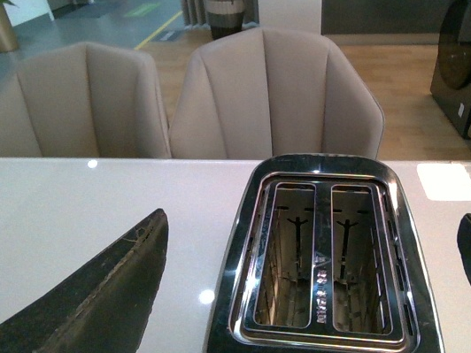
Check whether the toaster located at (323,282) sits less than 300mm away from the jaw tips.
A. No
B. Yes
B. Yes
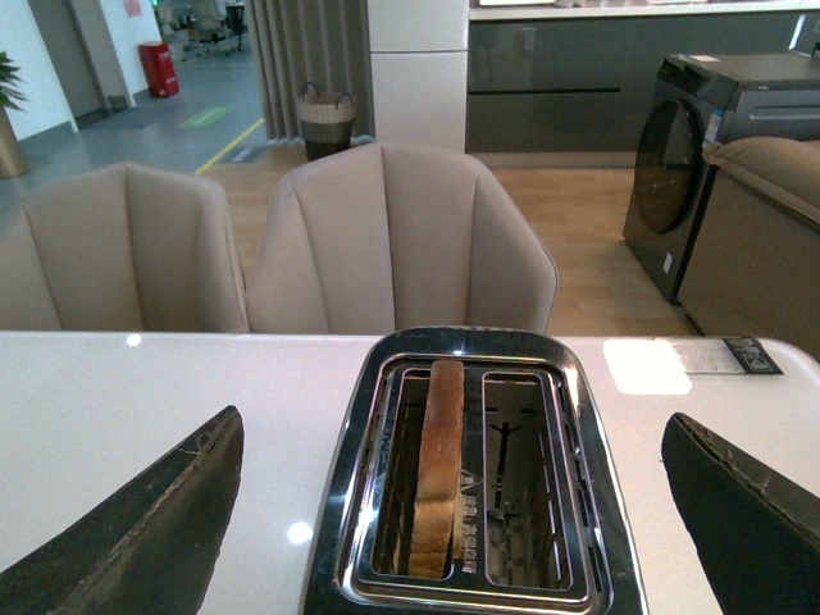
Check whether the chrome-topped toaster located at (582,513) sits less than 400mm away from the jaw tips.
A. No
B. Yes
B. Yes
